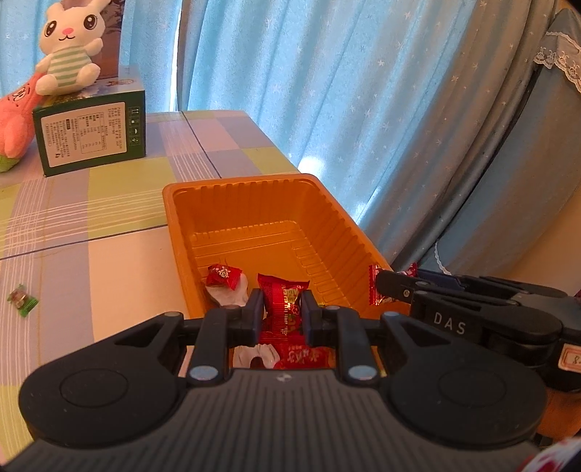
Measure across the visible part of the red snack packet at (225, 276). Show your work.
True size ≈ 3.5 cm
Endpoints: (208, 274), (239, 279)
Apparent size = √((239 - 208)² + (279 - 274)²) = 31 px
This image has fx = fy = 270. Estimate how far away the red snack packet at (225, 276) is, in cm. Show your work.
Distance from the camera = focal length · true size / apparent size = 270 · 3.5 / 31 = 30.5 cm
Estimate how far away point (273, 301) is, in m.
0.144
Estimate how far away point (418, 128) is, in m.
0.875
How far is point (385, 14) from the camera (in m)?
0.574
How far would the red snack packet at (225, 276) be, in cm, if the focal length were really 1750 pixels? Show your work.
Distance from the camera = focal length · true size / apparent size = 1750 · 3.5 / 31 = 197.6 cm
